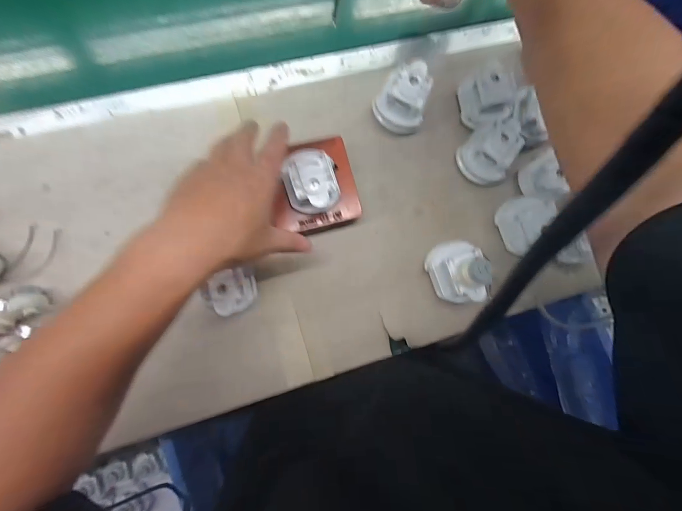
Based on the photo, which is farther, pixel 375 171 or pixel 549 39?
pixel 375 171

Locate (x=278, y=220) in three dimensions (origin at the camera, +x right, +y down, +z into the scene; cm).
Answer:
(-7.4, -4.2, 38.8)

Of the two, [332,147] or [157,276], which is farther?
[332,147]

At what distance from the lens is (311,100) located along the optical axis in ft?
1.358

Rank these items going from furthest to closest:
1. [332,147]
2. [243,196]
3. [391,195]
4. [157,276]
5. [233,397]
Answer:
[391,195] → [332,147] → [233,397] → [243,196] → [157,276]

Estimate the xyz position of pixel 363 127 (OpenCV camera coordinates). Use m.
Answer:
(0.029, -0.166, 0.419)

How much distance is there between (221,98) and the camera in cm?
39.1

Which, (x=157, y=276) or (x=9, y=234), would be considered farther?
(x=9, y=234)

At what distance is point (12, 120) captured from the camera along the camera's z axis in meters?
0.365

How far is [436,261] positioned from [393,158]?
0.145 metres

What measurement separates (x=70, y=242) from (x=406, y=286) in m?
0.382

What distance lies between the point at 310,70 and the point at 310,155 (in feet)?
0.481

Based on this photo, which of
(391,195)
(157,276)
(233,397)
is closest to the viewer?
(157,276)

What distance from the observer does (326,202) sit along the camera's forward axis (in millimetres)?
340

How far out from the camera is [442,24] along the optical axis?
46.9 centimetres

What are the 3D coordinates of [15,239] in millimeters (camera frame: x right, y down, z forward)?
(-350, -18, 349)

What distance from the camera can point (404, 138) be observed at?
1.379ft

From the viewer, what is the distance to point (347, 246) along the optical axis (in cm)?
39.8

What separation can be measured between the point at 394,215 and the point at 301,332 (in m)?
0.184

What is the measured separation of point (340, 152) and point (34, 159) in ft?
1.121

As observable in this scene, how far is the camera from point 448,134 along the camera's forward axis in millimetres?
419

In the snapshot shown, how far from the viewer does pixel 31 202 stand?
0.355 m

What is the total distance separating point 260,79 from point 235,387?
0.364m
